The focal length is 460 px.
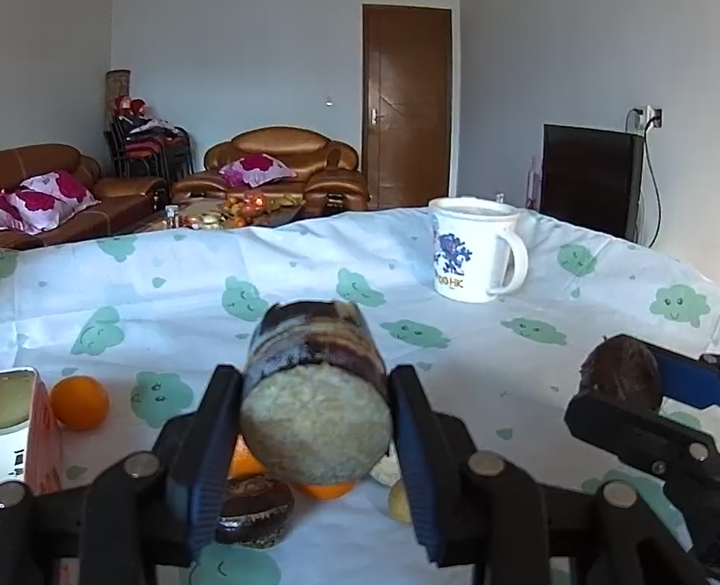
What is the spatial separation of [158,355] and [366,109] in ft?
13.97

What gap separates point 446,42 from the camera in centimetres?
399.5

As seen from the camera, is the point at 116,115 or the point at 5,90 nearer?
the point at 5,90

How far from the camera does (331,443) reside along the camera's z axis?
0.338 feet

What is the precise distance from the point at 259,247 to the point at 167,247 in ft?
0.32

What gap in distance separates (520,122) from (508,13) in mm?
836

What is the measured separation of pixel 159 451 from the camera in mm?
82

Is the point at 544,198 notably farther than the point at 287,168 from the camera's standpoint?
No

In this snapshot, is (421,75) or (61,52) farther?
(421,75)

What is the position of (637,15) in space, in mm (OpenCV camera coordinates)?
(1166, -1077, 1350)

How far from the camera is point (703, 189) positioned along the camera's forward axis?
116.2 cm

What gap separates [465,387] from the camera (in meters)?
0.32

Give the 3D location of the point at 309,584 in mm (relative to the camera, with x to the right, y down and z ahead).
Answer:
(-19, 128, 169)

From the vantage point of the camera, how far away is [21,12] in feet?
7.55

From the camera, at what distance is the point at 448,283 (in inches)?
18.96

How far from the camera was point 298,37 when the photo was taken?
3885mm

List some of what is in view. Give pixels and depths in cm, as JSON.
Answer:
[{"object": "orange", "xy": [79, 401], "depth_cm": 23.8}]

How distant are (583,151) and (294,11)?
3.39m
